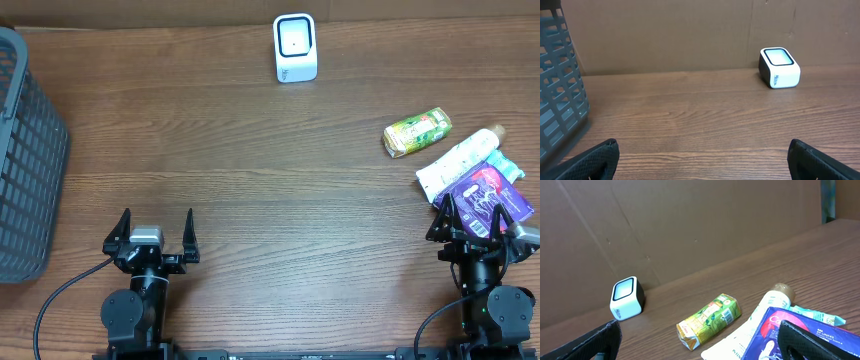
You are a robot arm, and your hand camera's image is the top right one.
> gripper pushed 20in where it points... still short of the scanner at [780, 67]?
No.
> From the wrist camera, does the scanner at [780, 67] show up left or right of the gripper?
Easy: right.
